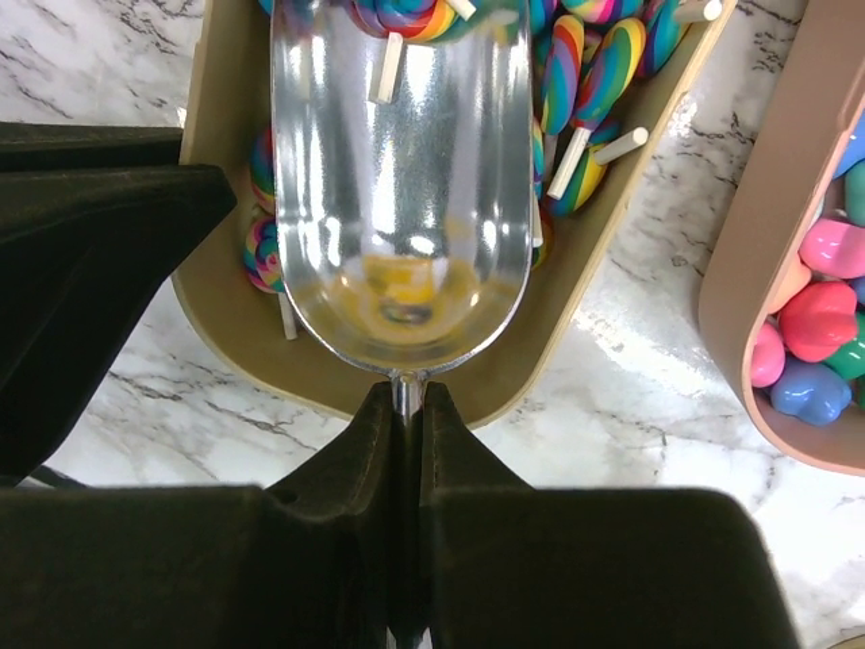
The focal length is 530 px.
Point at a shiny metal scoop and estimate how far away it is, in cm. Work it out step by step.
Location: (399, 176)
Edge pixels: (402, 41), (402, 375)
Apparent span = 375 - 41 = 334 px
True span: about 7.8 cm
Depth = focal length * true span / apparent span = 530 * 7.8 / 334 = 12.4 cm
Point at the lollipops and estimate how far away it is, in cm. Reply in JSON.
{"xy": [595, 81], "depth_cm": 12.0}
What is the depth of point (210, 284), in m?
0.144
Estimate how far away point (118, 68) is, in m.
0.159
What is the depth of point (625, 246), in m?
0.165
